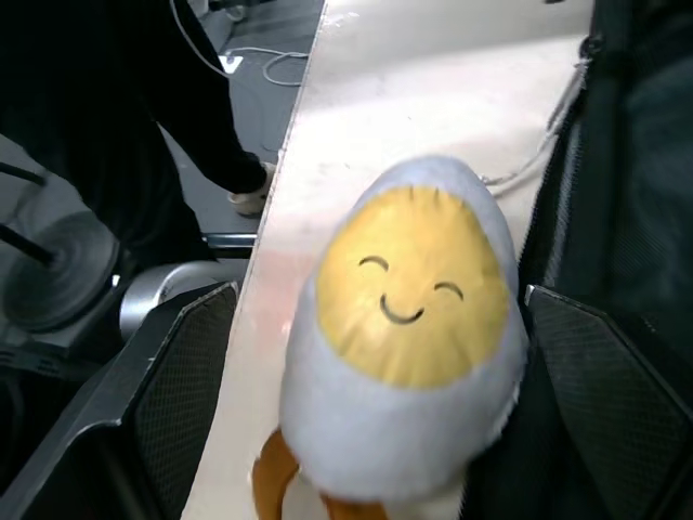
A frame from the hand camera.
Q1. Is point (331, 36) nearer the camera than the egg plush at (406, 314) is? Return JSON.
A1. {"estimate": false}

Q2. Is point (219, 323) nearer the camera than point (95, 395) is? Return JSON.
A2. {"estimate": false}

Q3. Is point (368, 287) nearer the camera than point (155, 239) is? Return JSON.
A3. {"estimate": true}

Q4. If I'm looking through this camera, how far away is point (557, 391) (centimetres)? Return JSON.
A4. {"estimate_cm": 8.8}

